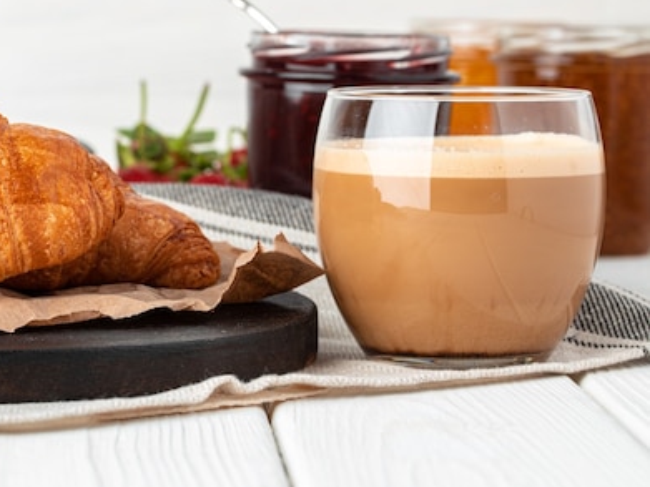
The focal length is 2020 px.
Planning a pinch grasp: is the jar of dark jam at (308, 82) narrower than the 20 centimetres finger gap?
yep

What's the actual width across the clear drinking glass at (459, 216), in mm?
Best guess: 81 millimetres.

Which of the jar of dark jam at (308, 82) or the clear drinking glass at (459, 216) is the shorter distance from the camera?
The clear drinking glass is nearer the lens.

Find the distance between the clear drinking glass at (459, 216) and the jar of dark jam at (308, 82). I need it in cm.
~20.0 centimetres

